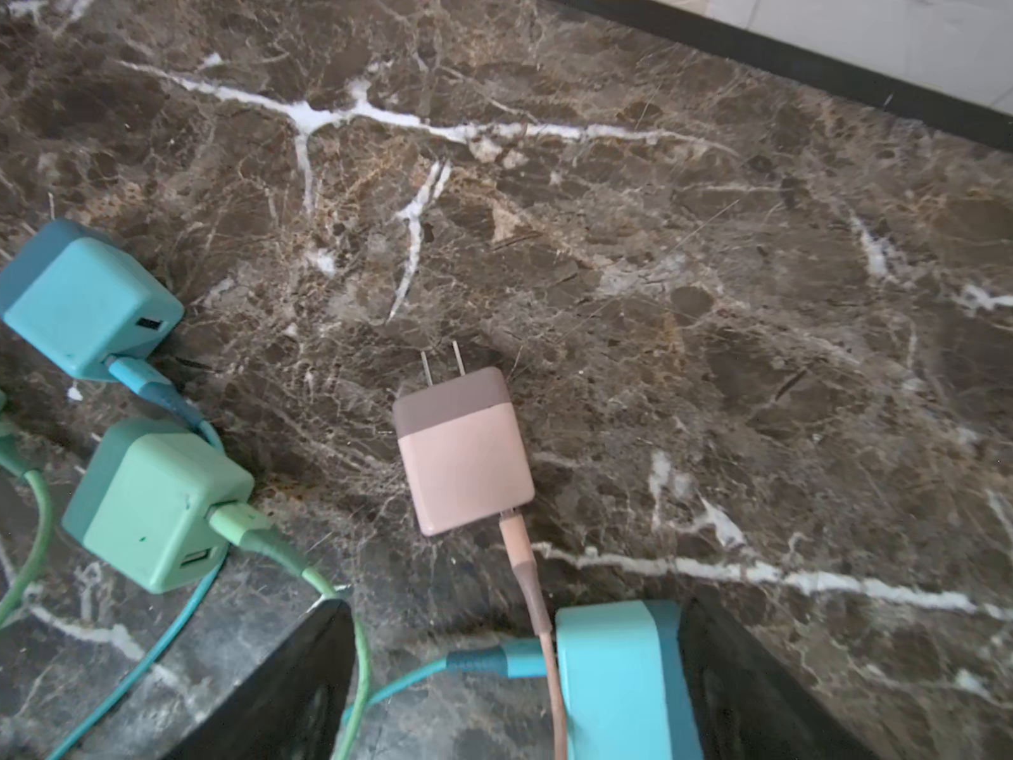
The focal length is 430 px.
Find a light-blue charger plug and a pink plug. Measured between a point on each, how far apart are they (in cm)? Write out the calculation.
Light-blue charger plug: at (621, 678), depth ≈ 13.2 cm
Pink plug: at (466, 461), depth ≈ 14.5 cm
Offset across the image ≈ 7.8 cm
Depth offset = 14.5 - 13.2 = 1.3 cm
Straight-line distance = √(offset across the image² + depth offset²) = √(7.8² + 1.3²) = 7.9 cm
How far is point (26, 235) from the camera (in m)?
0.193
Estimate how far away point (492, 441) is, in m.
0.146
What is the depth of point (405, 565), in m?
0.166
